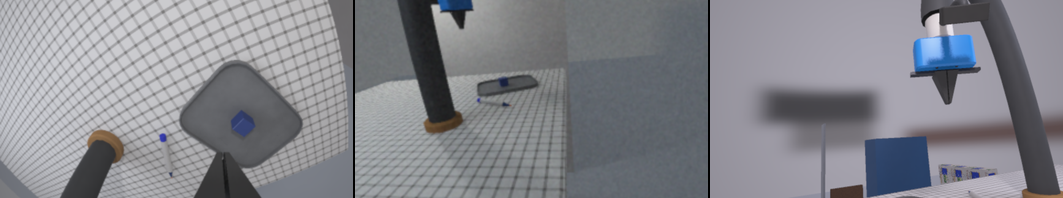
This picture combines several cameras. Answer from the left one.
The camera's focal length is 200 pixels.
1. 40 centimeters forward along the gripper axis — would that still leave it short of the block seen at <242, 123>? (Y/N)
N
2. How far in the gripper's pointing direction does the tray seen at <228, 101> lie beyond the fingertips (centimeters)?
around 21.5 centimeters
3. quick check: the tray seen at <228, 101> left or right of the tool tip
right
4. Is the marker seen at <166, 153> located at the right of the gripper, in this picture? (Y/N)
N
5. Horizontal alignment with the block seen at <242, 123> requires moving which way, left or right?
right
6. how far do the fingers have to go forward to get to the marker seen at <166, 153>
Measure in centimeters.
around 20.4 centimeters
